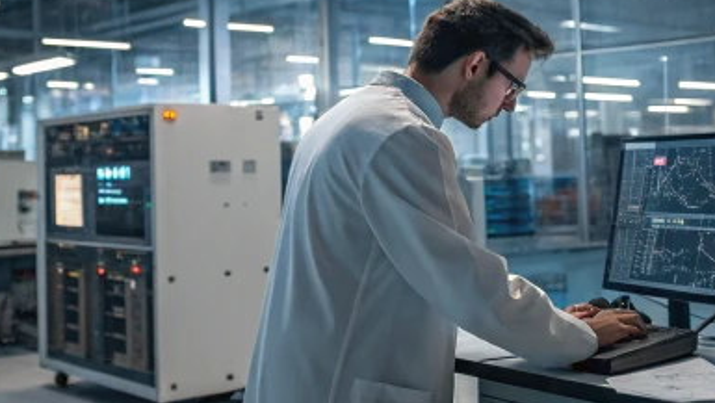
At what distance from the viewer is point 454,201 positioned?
5.91 feet

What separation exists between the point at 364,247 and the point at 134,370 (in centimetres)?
369

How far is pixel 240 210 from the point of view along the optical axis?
5.31 m

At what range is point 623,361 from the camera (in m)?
1.85

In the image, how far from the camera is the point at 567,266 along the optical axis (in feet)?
23.5

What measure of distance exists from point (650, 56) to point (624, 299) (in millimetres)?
6662

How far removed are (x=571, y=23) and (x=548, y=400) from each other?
22.8 feet

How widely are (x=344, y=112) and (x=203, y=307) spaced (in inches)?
136

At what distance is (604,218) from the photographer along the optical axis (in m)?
8.51

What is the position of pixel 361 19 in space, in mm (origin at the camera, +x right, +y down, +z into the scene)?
(45, -2053, 10940)

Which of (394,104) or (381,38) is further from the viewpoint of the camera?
(381,38)

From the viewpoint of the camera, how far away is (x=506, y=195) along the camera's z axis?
9.18 meters

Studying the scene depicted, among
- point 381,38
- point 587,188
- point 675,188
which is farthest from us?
point 381,38

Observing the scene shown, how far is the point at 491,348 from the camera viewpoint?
2.16 m

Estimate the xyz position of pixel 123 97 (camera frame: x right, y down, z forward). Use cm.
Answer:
(-322, -144, 1354)

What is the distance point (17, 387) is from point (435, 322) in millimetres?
4713

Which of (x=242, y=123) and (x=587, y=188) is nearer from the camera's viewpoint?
(x=242, y=123)

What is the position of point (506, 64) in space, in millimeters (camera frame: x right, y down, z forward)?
(301, -278, 1954)

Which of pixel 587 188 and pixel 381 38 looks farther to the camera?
pixel 381 38

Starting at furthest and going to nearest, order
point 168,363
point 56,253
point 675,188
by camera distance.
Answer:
point 56,253 > point 168,363 > point 675,188

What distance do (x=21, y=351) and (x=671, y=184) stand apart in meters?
5.97

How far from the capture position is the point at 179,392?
5.06 meters

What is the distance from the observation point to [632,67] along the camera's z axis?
867cm
